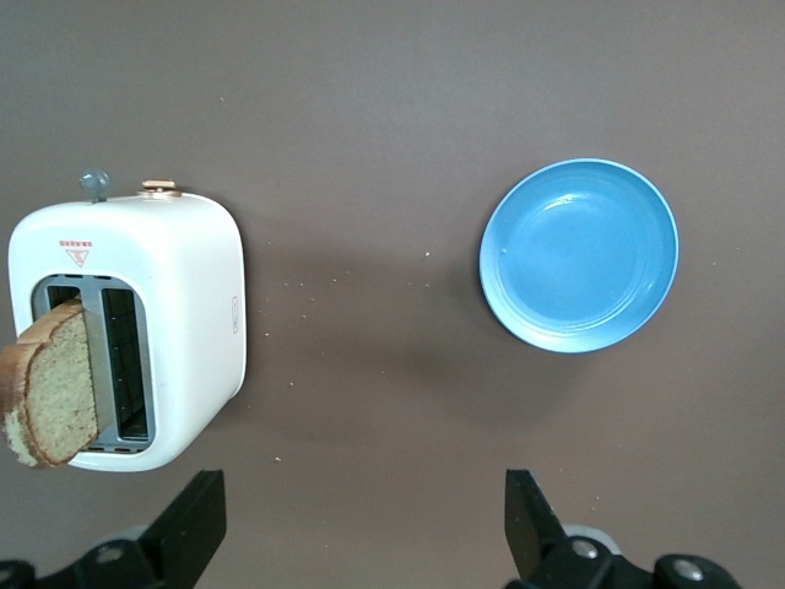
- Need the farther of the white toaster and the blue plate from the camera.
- The blue plate
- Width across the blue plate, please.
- 19.9cm
